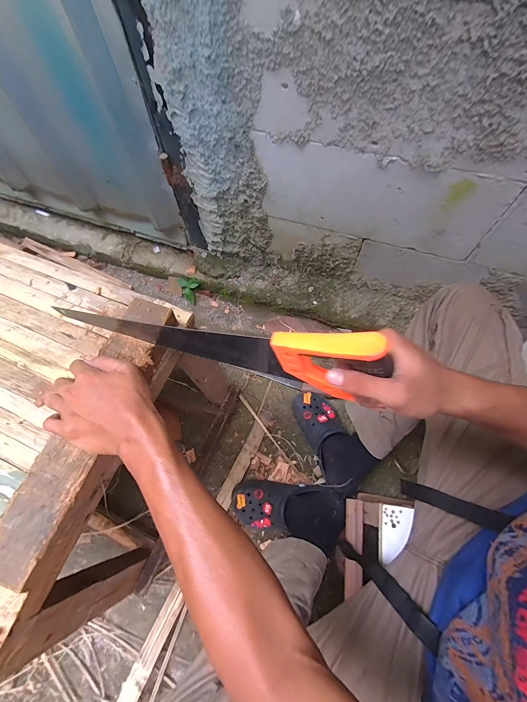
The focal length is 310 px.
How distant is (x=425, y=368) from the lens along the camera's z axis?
272 millimetres

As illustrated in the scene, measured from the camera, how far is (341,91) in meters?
0.493

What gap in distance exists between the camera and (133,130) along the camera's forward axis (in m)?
0.660

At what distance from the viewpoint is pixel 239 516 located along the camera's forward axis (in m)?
0.701

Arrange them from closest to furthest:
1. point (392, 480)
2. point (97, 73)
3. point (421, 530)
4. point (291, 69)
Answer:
point (421, 530) < point (291, 69) < point (97, 73) < point (392, 480)

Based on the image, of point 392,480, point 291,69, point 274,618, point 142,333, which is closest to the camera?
point 274,618

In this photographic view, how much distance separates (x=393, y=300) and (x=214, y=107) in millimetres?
625

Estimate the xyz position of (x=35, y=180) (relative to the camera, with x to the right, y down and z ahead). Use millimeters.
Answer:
(-674, -506, 918)

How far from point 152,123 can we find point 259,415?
0.703 meters

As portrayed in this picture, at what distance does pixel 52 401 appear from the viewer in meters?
0.350

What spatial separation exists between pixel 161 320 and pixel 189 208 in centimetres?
54.0

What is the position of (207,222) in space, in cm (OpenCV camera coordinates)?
(-15.2, -35.0, 84.4)

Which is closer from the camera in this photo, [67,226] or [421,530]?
[421,530]

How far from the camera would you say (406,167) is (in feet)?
1.837

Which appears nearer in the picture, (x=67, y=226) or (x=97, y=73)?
(x=97, y=73)

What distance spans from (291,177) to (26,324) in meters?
0.561

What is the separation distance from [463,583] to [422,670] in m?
0.107

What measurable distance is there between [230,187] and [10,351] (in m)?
0.548

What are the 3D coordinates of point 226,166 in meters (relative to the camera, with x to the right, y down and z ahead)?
(-0.080, -0.401, 0.672)

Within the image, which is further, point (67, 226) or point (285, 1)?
point (67, 226)

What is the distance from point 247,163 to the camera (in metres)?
0.655

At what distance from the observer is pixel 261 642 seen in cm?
23.4

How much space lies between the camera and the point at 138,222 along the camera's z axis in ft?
3.064
